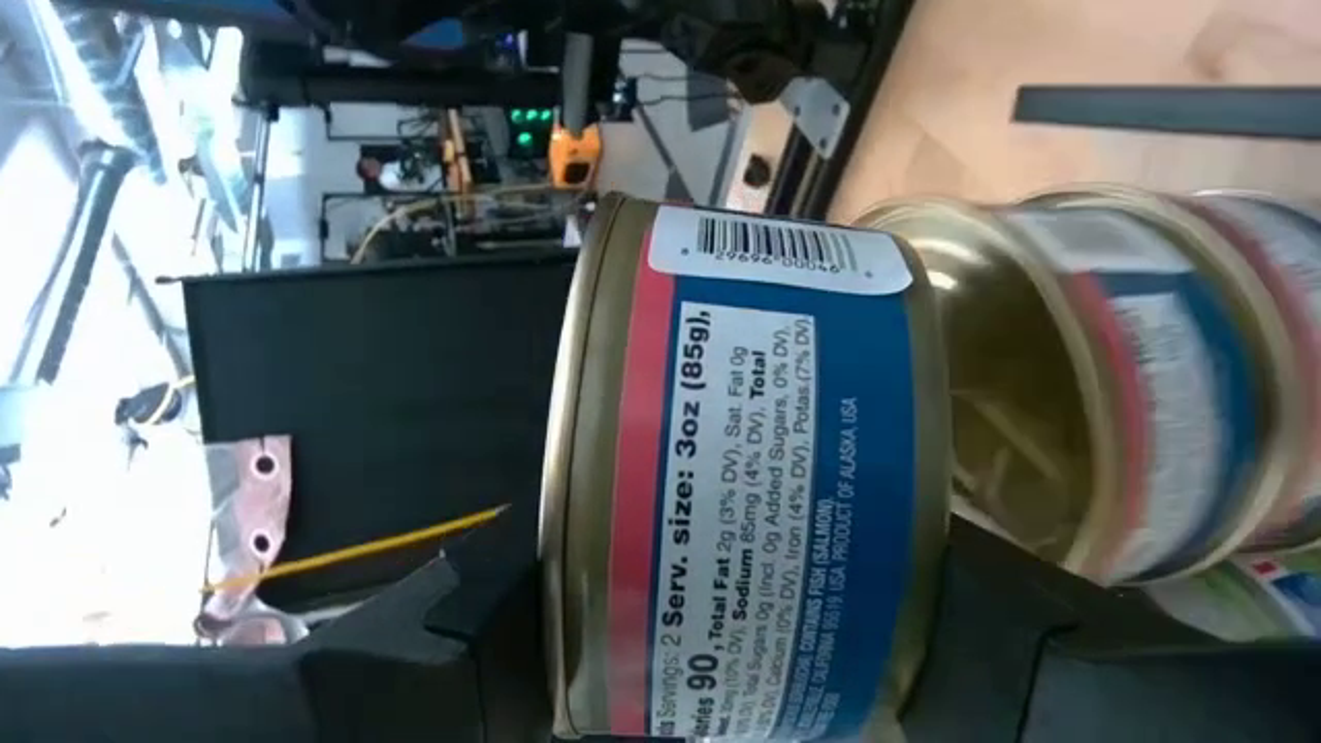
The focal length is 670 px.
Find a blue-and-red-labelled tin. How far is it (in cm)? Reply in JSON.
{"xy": [746, 506], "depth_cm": 7.2}
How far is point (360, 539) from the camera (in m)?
1.56
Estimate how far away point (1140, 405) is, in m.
0.10
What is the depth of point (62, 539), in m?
2.65
